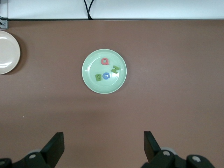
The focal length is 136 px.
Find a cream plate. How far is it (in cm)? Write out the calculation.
Position in the image: (7, 52)
Opposite edges: (10, 34), (10, 71)
Size in the image = 71 - 34 = 37 px
Actual size ≈ 17.1 cm
Depth = focal length × actual size / size in the image = 136 × 17.1 / 37 = 62.9 cm
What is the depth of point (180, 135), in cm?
61.5
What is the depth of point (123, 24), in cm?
61.8
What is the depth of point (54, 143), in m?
0.124
